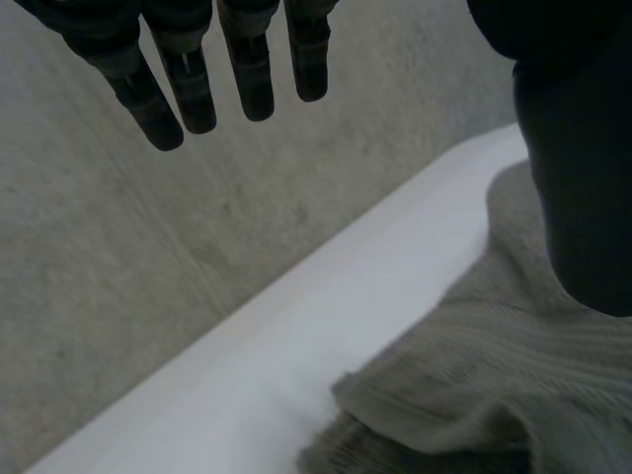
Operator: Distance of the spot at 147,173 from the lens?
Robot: Roughly 58.4 cm.
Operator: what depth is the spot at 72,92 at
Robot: Roughly 54.3 cm.
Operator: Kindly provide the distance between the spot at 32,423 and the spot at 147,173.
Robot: Roughly 36.8 cm.
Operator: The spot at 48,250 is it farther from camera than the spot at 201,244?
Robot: No.
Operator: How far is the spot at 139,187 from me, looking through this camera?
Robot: Roughly 57.9 cm.
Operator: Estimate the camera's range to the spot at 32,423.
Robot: Roughly 49.9 cm.
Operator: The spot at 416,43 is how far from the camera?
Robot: Roughly 86.9 cm.
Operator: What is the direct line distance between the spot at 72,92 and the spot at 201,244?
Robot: Roughly 28.0 cm.
